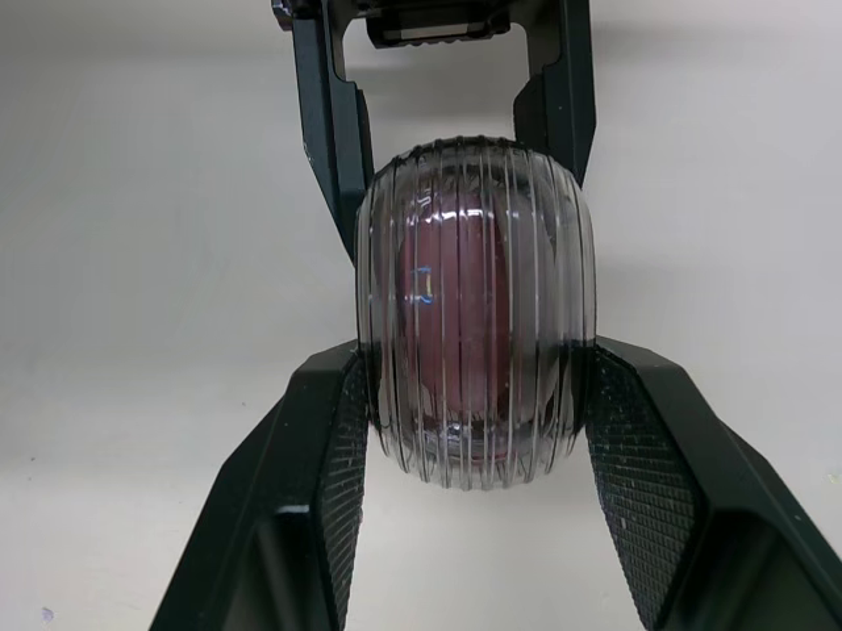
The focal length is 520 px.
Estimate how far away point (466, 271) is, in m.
0.080
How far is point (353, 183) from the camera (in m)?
0.111
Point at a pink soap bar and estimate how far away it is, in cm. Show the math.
Pixel: (454, 316)
Edges: (446, 200), (464, 418)
Size in the image = sqrt((464 - 446)^2 + (418 - 200)^2) = 219 px
Actual size ≈ 3.6 cm
Depth = focal length * actual size / size in the image = 520 * 3.6 / 219 = 8.5 cm
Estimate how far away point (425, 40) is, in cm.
13.2
